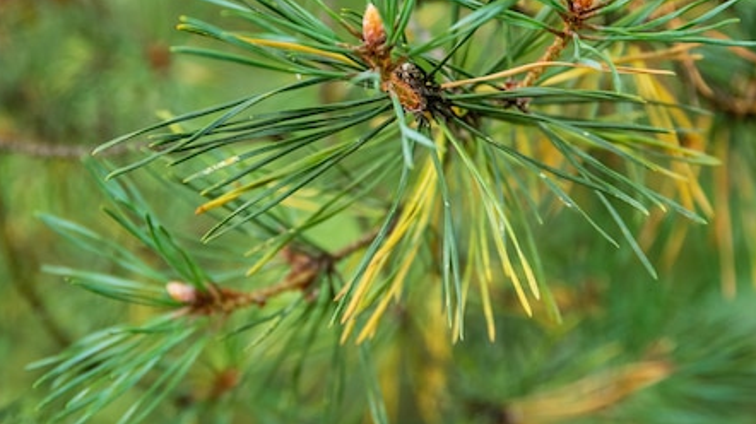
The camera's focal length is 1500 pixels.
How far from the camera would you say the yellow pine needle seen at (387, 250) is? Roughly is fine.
About 33 cm
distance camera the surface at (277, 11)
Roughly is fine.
About 29 cm
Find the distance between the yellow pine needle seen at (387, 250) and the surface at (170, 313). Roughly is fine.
About 6 cm
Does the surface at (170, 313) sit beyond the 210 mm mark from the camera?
Yes
